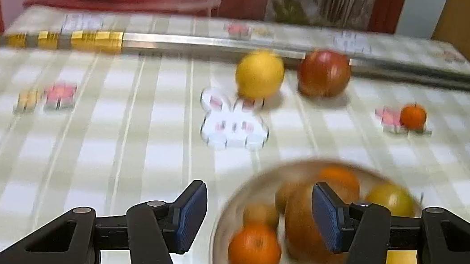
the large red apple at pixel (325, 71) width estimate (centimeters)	6.5
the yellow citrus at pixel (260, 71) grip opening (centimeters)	5.5
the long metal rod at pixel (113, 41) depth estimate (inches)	16.5
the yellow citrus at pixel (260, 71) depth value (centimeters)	37.0
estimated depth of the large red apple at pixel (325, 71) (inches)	15.6
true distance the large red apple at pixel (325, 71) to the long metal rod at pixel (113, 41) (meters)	0.281
